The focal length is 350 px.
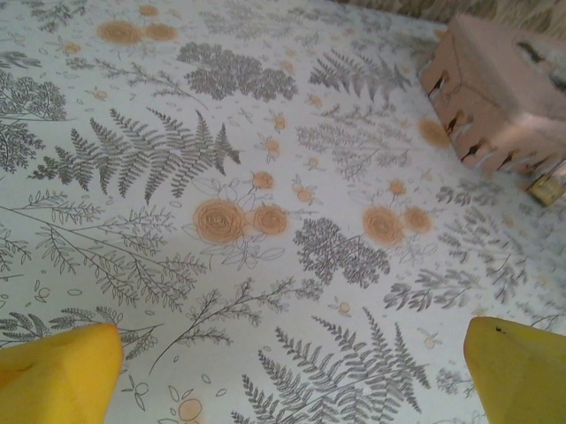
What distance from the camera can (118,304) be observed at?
0.713 feet

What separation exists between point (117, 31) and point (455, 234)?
0.40m

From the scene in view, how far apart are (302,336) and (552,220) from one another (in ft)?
1.12

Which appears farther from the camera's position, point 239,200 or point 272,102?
point 272,102

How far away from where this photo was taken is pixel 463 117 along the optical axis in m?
0.40

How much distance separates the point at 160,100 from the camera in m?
0.32

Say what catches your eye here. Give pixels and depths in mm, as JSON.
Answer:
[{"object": "pink tin", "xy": [500, 92], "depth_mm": 352}, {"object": "padlock", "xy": [547, 188], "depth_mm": 390}]

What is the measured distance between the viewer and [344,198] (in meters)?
0.32

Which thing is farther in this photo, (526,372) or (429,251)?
(429,251)

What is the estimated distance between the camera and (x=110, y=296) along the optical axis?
0.717 ft

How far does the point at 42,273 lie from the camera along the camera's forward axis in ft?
0.70

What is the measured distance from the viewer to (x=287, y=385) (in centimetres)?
22.1

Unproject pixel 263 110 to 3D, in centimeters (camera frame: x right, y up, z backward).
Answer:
(-2.2, 10.3, -35.0)

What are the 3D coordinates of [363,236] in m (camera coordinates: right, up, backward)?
(0.068, -0.021, -0.303)

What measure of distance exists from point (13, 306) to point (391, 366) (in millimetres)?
247

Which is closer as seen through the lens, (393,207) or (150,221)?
(150,221)

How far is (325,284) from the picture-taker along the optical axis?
10.49 inches

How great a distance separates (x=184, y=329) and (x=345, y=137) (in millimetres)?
248
